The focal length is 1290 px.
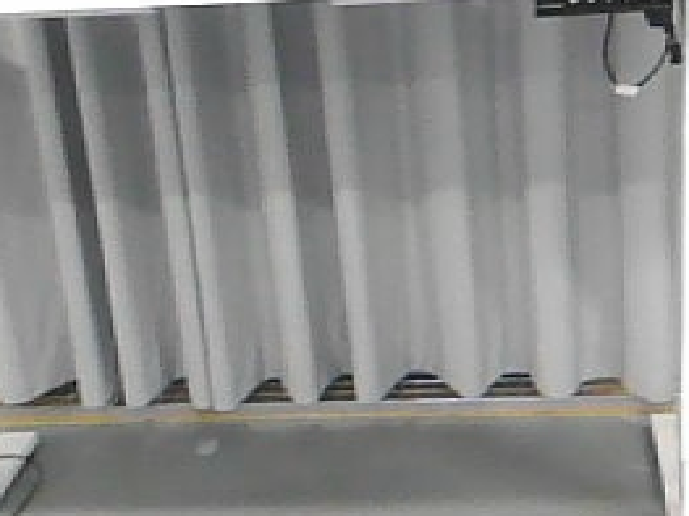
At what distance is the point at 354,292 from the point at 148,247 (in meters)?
0.342

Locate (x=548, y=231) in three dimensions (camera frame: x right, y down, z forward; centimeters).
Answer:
(31.9, -4.1, 200.8)

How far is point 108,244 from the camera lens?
6.882 ft

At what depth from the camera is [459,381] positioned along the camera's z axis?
6.981 ft

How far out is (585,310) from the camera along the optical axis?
6.840 feet

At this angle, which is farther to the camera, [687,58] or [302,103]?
[302,103]

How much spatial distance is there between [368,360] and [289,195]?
0.302 metres

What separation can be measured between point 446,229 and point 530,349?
0.265 metres

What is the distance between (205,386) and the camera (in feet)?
7.099

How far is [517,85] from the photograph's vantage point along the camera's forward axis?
6.413 ft

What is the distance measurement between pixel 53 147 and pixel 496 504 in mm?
872

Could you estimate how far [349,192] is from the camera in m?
2.012

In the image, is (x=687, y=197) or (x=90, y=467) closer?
(x=687, y=197)

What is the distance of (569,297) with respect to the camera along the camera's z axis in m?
2.052

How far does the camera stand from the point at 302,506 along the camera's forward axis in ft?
6.286

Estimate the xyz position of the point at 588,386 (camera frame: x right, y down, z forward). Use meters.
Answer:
(0.408, 0.216, 2.146)

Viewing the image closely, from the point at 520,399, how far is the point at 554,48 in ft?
1.914

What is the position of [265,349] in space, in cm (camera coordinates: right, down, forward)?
(-13.1, 15.5, 219.6)

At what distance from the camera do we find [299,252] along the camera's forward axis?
207.6 cm

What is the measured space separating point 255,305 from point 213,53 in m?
0.426

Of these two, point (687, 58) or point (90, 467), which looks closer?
point (687, 58)
